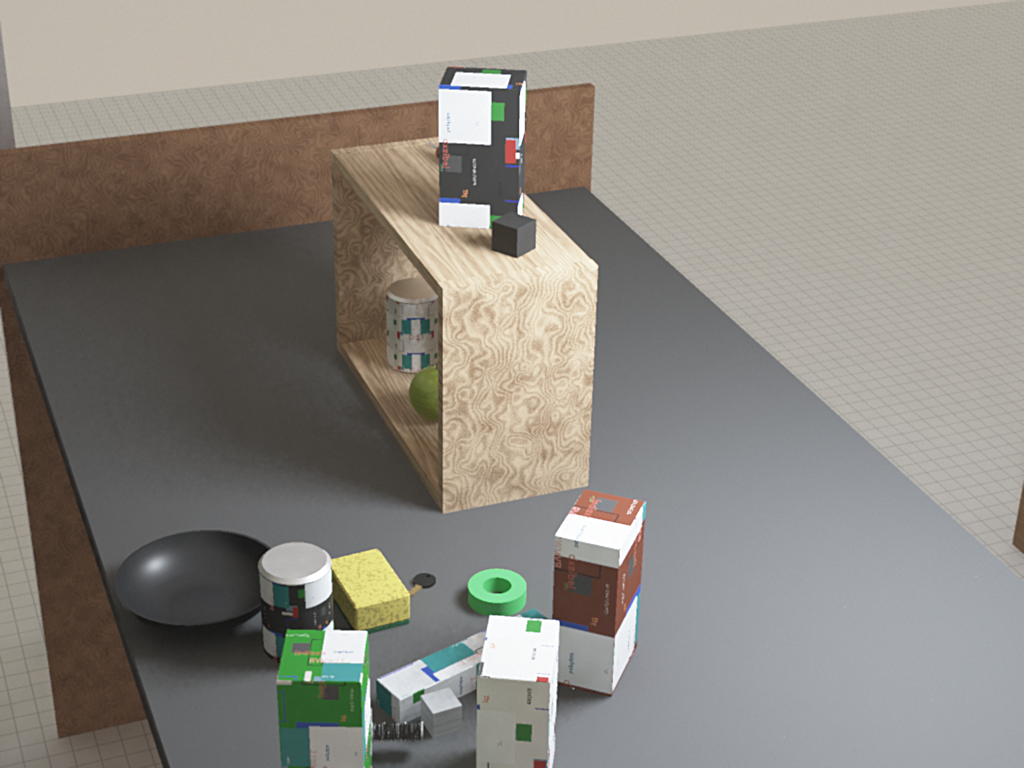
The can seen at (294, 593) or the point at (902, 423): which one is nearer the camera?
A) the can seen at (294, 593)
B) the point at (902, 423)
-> A
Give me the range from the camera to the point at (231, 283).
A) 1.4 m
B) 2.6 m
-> B
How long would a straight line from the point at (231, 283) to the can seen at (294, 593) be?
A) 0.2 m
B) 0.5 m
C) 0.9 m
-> C
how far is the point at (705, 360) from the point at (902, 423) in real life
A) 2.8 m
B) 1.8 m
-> B
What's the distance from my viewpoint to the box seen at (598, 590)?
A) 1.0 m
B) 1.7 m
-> B
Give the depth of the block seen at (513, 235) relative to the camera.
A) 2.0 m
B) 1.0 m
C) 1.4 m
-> A
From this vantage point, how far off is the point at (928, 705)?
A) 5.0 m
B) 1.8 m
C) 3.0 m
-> B
